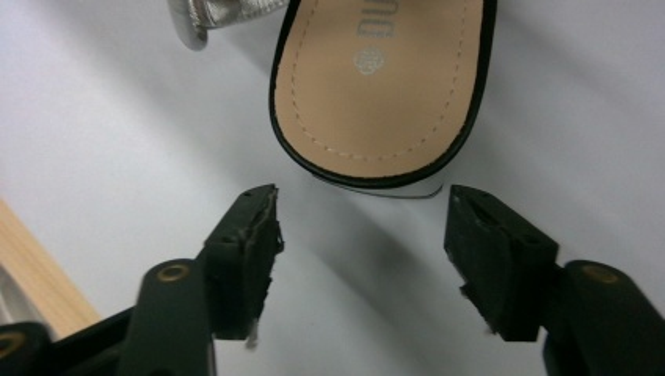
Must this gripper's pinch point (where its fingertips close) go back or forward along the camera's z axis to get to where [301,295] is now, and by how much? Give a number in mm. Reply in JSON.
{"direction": "forward", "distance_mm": 20}

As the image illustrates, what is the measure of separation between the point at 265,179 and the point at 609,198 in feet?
0.425

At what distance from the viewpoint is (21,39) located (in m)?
0.162

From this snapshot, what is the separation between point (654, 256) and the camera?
0.120 metres

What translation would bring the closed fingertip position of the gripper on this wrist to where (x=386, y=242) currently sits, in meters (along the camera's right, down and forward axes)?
(0.012, 0.014, 0.019)

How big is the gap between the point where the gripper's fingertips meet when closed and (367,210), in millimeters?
22

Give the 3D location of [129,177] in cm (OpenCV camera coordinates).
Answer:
(-8.8, -0.4, 14.7)

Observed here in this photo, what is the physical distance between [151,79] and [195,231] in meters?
0.072

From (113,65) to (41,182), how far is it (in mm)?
62

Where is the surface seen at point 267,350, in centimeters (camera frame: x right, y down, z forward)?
(-2.5, 6.3, 13.2)

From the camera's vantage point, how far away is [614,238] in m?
0.122

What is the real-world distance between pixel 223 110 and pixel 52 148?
0.082 meters

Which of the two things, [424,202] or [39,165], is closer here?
[424,202]

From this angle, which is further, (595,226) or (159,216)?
(159,216)

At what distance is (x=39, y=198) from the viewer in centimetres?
15.1

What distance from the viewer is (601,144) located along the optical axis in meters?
0.126

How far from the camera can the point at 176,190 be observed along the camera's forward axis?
0.472 ft

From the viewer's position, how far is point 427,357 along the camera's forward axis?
12.5 centimetres

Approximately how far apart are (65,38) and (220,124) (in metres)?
0.091

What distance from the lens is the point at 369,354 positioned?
127 millimetres

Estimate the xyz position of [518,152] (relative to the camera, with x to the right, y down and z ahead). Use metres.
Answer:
(0.071, -0.013, 0.129)

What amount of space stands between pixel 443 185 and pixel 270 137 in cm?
7.2

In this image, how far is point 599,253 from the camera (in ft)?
0.400

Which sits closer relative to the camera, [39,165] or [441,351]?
[441,351]

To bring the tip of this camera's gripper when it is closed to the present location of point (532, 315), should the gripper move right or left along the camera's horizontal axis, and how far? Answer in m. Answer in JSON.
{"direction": "right", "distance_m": 0.033}
